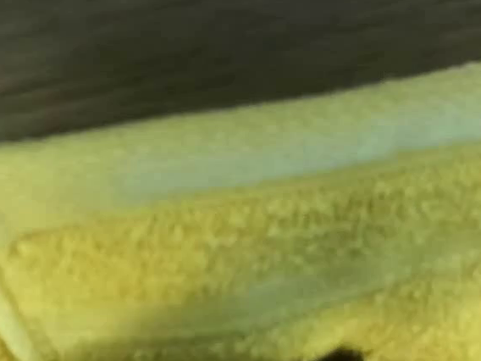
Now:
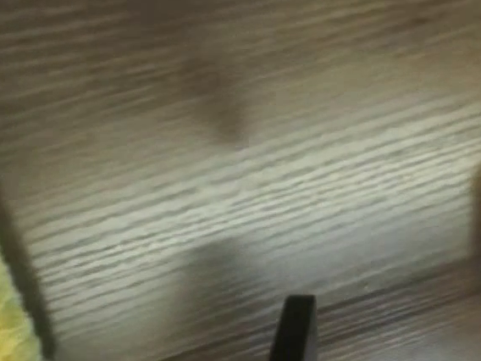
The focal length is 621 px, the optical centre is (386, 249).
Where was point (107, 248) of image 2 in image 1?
out of view
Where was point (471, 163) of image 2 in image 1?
out of view
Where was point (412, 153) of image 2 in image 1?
out of view
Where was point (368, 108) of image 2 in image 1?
out of view
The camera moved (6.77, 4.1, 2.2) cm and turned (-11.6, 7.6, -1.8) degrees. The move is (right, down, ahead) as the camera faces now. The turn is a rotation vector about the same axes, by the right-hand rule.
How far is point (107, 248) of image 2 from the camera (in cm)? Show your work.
Same point in image 1: out of view, so can't triangulate
Depth ≈ 17.4 cm
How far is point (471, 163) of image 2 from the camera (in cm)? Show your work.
Same point in image 1: out of view, so can't triangulate
Depth ≈ 19.6 cm
